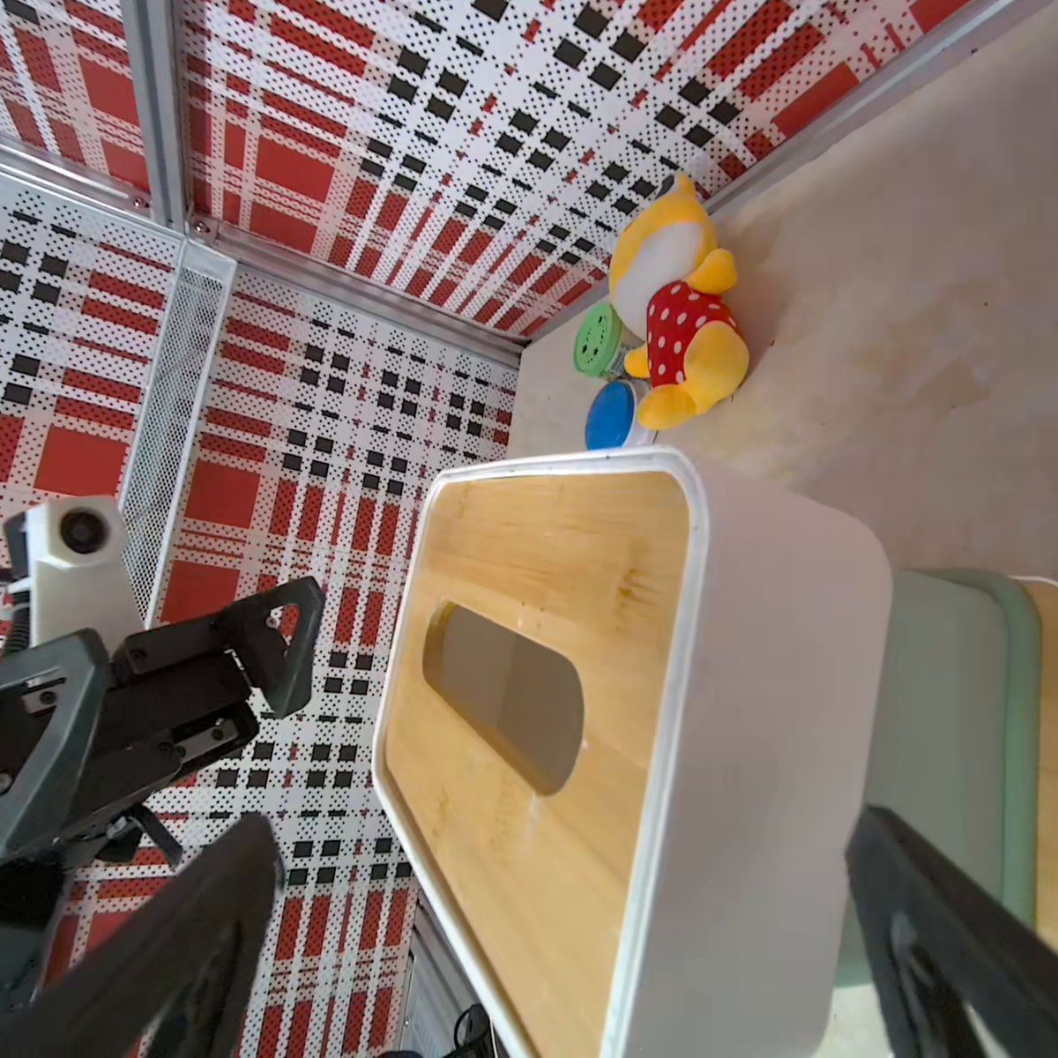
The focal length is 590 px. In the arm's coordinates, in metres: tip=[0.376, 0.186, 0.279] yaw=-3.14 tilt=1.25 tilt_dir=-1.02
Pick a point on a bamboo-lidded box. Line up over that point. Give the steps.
Bamboo-lidded box: pixel (623, 736)
Spot straight below the gripper: (652, 859)
Gap right in the image: about -0.005 m
Gap up in the image: about 0.020 m
Image right, in the arm's axes = (cos(yaw), sin(yaw)) = (cos(-3.14), sin(-3.14)) = (-1.000, -0.002)
Image up, in the arm's axes = (-sin(yaw), cos(yaw)) = (0.002, -1.000)
Move = gap right * image right + gap up * image up = -0.005 * (-1.000, -0.002) + 0.020 * (0.002, -1.000) = (0.005, -0.020) m
Goal = tip + move = (0.376, 0.186) + (0.005, -0.020) = (0.381, 0.166) m
Length of the move = sqrt(0.005^2 + (-0.020)^2) = 0.021 m
Lined up already (within 0.02 m)? 0.021 >= 0.02, so no
